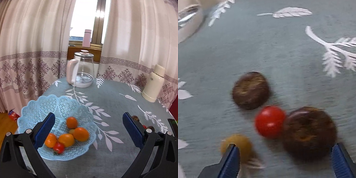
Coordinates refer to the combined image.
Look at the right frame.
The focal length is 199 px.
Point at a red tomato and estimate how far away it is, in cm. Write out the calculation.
Location: (269, 121)
Opposite edges: (263, 137), (274, 105)
Size in the image = √((274 - 263)² + (137 - 105)²) = 34 px
Real size ≈ 2.9 cm
Depth = focal length × real size / size in the image = 199 × 2.9 / 34 = 17.0 cm
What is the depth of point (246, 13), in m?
0.39
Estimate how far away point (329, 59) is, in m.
0.22
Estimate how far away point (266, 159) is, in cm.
16.5
